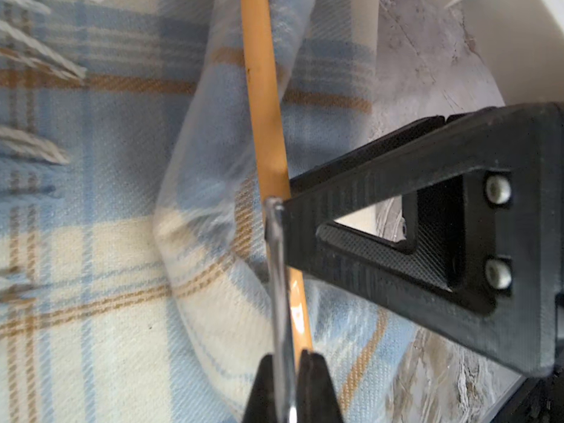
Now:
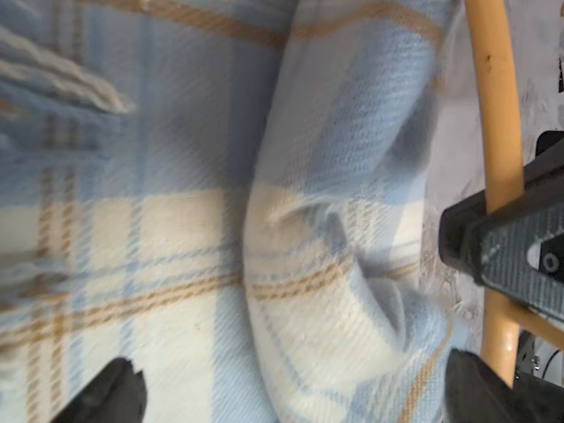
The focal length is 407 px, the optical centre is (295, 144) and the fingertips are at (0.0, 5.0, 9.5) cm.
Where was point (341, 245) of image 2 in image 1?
[219, 248]
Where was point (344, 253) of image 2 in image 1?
[222, 254]
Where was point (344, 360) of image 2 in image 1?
[244, 346]
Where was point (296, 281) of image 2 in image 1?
[192, 280]
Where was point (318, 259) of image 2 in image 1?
[201, 261]
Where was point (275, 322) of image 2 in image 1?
[189, 317]
